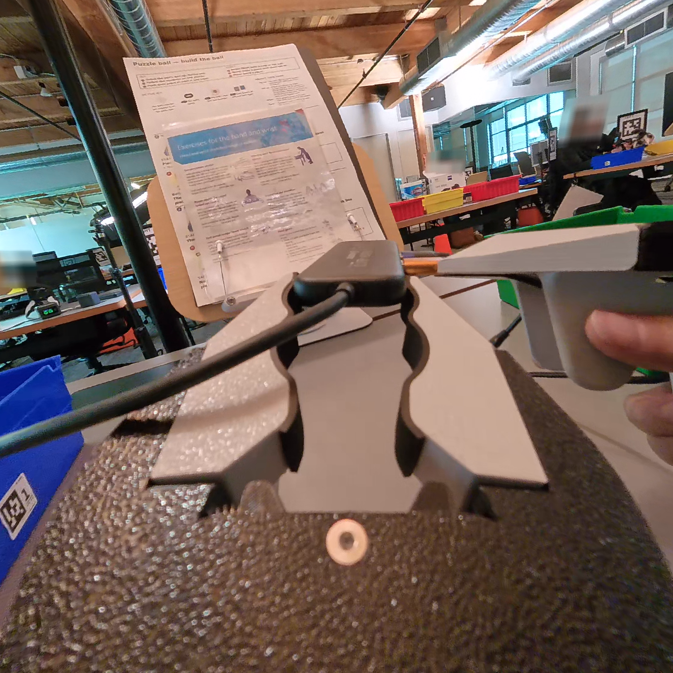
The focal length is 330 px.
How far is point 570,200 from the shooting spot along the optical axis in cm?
285.2

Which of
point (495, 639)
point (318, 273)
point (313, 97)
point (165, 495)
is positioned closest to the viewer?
point (495, 639)

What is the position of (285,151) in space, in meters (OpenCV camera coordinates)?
(-0.077, -0.291, 0.500)

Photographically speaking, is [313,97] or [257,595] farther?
[313,97]

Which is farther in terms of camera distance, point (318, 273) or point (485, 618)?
point (318, 273)

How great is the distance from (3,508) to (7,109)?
709.1cm

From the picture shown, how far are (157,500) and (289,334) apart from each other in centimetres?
4.4

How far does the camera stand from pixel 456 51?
4226 millimetres

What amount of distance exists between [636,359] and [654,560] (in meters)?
0.09

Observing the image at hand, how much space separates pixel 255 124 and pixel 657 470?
1.983 feet

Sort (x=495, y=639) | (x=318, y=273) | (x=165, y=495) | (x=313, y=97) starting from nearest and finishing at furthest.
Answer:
1. (x=495, y=639)
2. (x=165, y=495)
3. (x=318, y=273)
4. (x=313, y=97)

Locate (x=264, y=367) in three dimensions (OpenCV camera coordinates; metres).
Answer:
(-0.018, 0.007, 0.089)

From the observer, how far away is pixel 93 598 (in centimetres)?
5.0

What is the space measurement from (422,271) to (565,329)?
6.0 cm

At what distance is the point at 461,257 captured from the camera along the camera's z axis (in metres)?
0.13

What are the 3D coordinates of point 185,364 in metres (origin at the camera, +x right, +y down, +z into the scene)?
(-0.038, 0.006, 0.087)

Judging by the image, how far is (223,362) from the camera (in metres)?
0.08

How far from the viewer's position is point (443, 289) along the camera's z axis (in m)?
0.64

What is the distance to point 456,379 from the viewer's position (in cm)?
8.4

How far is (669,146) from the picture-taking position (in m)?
2.49

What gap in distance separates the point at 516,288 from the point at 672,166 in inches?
138.91

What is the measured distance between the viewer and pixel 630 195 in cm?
274.3
